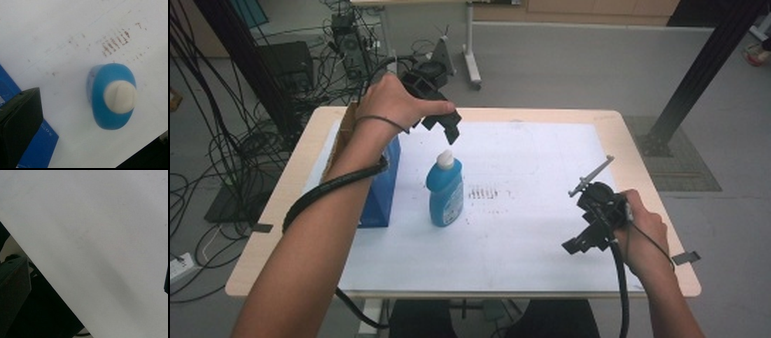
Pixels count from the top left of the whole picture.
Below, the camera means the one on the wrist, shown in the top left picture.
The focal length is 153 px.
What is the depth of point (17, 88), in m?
0.307
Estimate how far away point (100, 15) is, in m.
0.324
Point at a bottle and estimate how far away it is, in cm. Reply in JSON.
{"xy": [112, 95], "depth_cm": 14.4}
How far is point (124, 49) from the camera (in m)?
0.334
